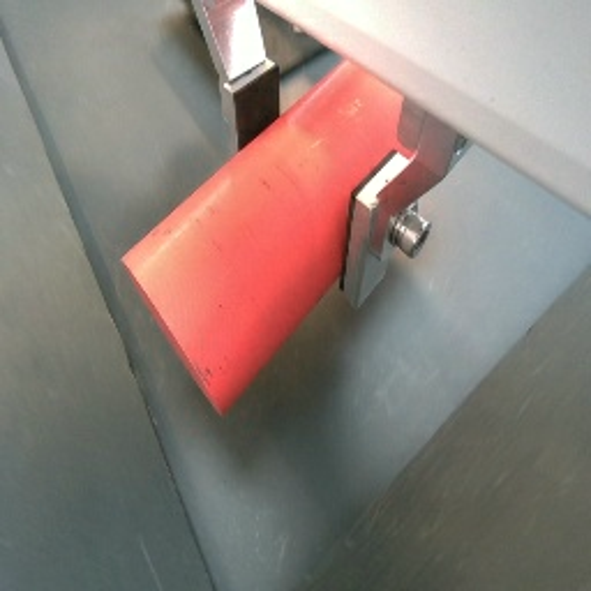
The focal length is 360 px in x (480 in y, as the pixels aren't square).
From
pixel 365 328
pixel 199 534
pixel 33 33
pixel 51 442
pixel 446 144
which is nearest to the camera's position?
pixel 446 144

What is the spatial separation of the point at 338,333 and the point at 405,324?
3.4cm

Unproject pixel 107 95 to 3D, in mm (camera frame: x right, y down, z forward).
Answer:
(-138, -114, 272)

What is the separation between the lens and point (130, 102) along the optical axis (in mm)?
268

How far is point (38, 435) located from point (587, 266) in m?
0.263

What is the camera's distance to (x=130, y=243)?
0.694 ft

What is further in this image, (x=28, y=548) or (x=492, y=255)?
(x=492, y=255)

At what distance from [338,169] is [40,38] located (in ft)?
1.055

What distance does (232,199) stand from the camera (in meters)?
0.122

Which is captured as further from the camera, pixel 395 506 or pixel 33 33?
pixel 33 33

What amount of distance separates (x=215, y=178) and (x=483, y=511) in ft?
0.404

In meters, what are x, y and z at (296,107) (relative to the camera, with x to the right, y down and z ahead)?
(0.003, -0.057, 0.145)

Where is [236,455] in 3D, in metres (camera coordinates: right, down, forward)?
(-0.023, 0.054, 0.160)

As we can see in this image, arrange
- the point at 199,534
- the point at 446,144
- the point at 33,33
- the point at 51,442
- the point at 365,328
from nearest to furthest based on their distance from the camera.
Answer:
the point at 446,144 → the point at 51,442 → the point at 199,534 → the point at 365,328 → the point at 33,33

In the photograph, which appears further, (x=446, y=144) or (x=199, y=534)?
(x=199, y=534)

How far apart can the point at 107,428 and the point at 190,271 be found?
68mm

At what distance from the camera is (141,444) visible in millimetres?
147

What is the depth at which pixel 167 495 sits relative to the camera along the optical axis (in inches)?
5.51

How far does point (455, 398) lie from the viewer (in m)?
0.167

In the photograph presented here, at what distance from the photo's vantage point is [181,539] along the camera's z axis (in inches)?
5.24

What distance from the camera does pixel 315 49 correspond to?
276 mm

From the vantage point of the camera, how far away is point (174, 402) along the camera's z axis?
0.171 meters

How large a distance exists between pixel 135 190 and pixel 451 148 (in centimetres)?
19.5
